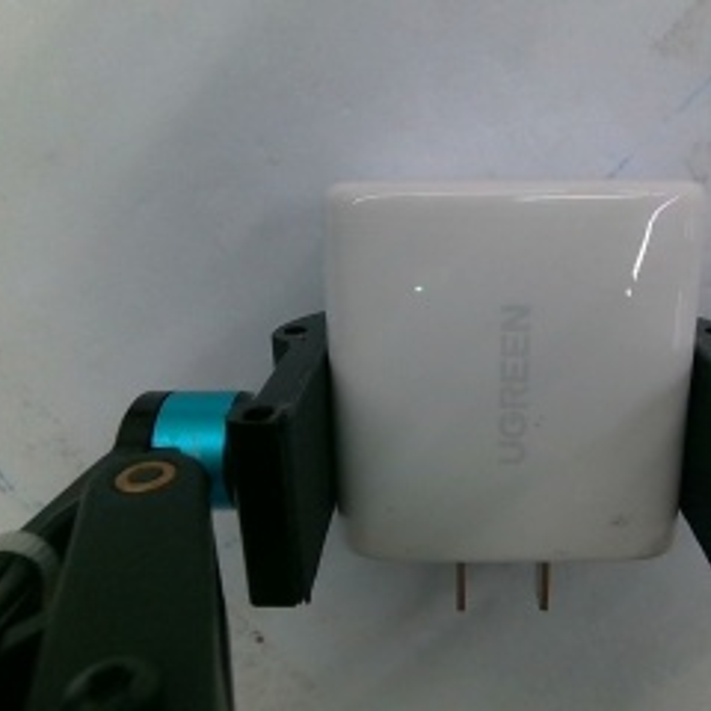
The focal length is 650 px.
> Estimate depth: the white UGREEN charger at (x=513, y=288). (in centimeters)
7.0 centimeters from the camera.
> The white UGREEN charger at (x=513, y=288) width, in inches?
I'd estimate 1.6 inches.
